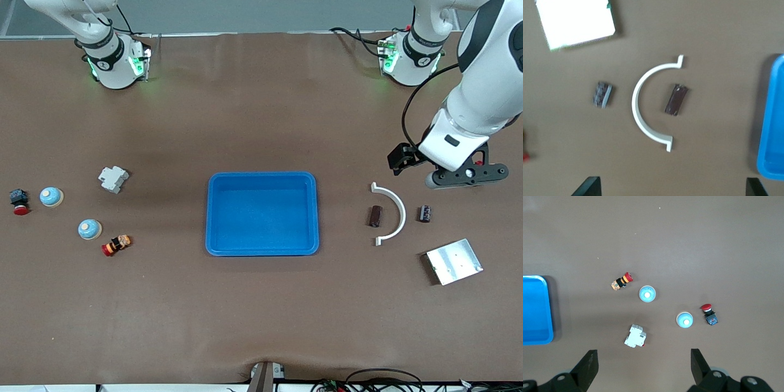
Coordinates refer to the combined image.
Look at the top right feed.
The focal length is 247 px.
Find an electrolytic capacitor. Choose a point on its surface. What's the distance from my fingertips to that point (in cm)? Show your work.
Where the fingertips would meet: at (673, 190), depth ≈ 16.4 cm
Electrolytic capacitor: at (601, 95), depth ≈ 49.2 cm
Ahead = object depth - fingertip depth = 49.2 - 16.4 = 32.8 cm
Right of the fingertips ≈ -16.5 cm
Down from the fingertips ≈ -6.7 cm
Straight-line distance = √(ahead² + right² + down²) = √(32.8² + (-16.5)² + (-6.7)²) = 37.3 cm
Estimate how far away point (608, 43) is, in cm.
50.4
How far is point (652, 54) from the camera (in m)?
0.506
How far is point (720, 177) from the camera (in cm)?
54.8
